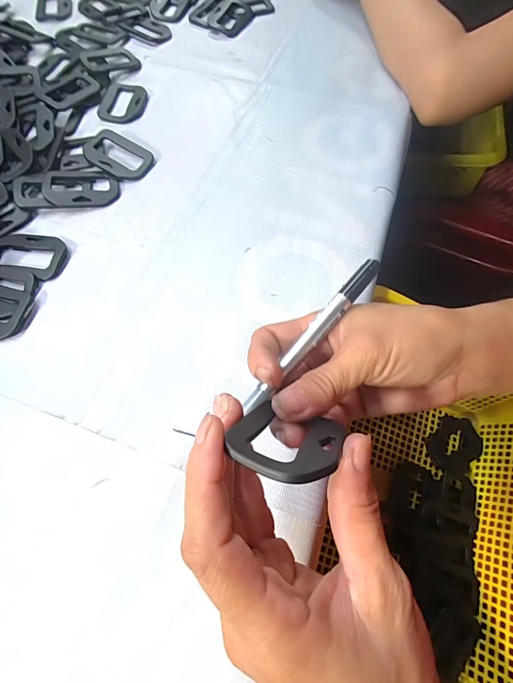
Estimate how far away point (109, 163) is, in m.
0.327
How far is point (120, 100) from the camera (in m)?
0.369
